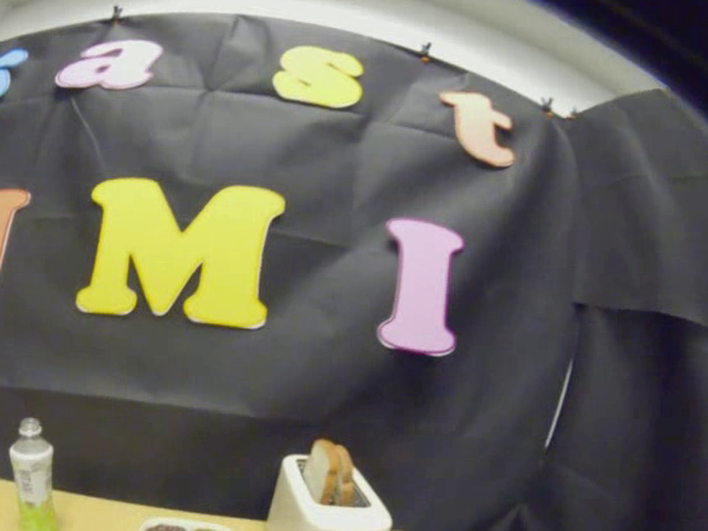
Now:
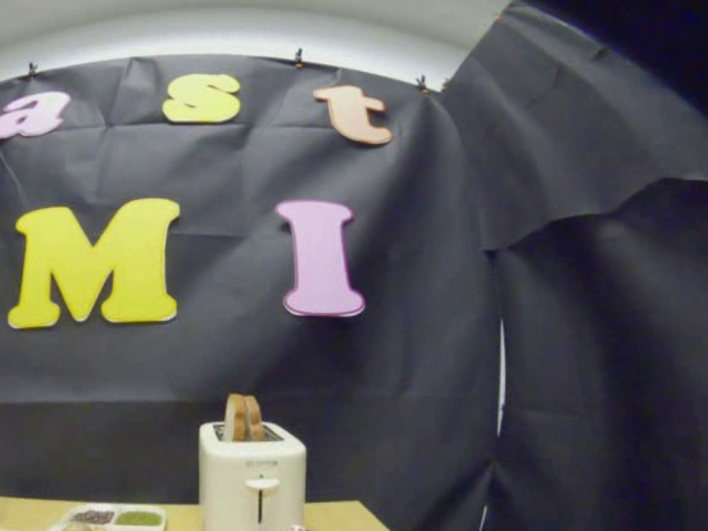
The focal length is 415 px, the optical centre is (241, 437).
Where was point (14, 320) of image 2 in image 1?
[83, 302]
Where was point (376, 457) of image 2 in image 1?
[424, 486]
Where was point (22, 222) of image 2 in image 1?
[99, 191]
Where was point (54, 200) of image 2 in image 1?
[139, 170]
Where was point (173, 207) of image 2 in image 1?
[278, 201]
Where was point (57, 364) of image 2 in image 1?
[127, 358]
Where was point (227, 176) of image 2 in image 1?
[339, 172]
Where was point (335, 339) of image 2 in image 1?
[416, 370]
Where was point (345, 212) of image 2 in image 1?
[456, 241]
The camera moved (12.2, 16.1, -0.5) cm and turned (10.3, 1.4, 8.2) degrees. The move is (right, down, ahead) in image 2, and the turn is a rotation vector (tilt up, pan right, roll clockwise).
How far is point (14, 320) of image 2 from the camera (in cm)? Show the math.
In image 1: (83, 302)
Lens distortion: too large to triangulate
Depth by eye: about 69.9 cm
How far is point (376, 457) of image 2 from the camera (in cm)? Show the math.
In image 1: (424, 486)
Lens distortion: too large to triangulate
Depth by eye: about 79.6 cm
